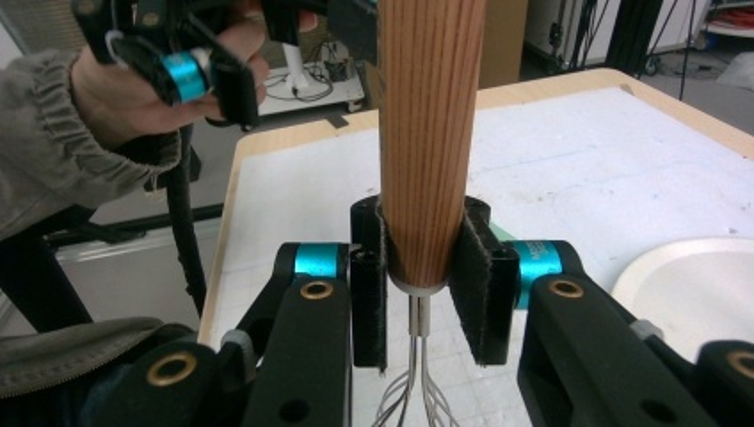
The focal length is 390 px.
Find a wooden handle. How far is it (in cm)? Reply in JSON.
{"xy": [431, 29], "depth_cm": 6.6}
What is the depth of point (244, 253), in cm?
34.8
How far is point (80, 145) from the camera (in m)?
0.261
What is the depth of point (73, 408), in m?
0.334
